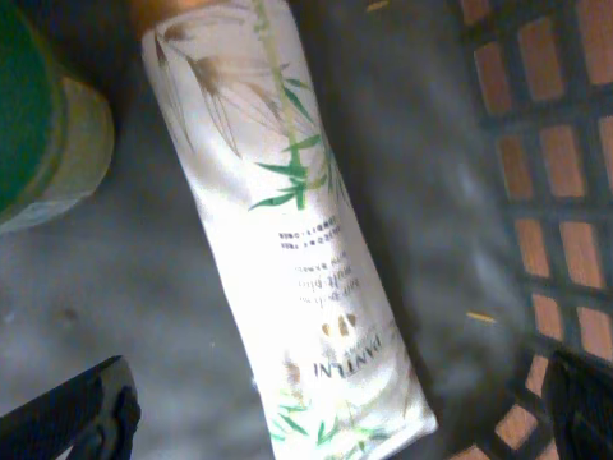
Q1. Is the target, the green-lid jar at (22, 119), left or right of where the fingers are?
A1. Left

Q2. In gripper-forward terms, how far away is the green-lid jar at (22, 119) from the tips? Round it.
A2. 1 cm

